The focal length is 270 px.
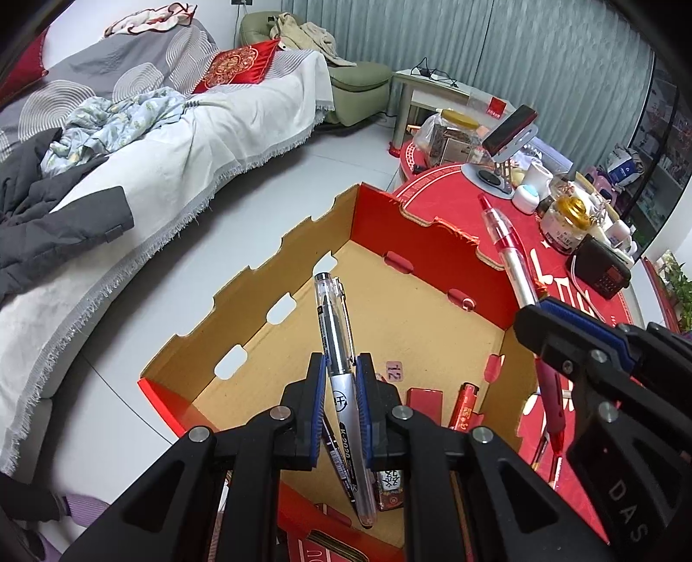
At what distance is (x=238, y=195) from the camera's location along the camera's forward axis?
1.082 m

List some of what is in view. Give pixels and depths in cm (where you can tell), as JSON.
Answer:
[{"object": "red lighter", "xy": [465, 404], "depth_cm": 22.2}, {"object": "open cardboard box", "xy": [260, 298], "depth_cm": 23.8}, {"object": "clear-and-silver pen", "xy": [335, 329]}, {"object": "small red card", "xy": [424, 402], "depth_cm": 22.2}]

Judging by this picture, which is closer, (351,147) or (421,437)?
(421,437)

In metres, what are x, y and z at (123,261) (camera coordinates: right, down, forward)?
(-0.570, -0.088, 0.528)

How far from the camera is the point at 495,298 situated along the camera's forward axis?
268 mm

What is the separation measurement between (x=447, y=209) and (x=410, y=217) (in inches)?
7.89

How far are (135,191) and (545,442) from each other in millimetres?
907

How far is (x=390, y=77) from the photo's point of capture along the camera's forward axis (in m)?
1.598

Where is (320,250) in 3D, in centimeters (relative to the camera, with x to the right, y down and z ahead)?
(-2.1, -5.0, 29.4)

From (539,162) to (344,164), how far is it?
1.064m

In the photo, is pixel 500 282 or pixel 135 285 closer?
pixel 500 282

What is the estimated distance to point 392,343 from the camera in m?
0.268

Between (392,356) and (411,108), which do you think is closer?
(392,356)

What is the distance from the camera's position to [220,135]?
0.689m

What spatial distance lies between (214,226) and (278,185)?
0.378 metres

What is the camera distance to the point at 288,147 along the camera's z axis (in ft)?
3.485

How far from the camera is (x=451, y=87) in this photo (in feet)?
3.213

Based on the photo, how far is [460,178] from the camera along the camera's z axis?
0.507 meters
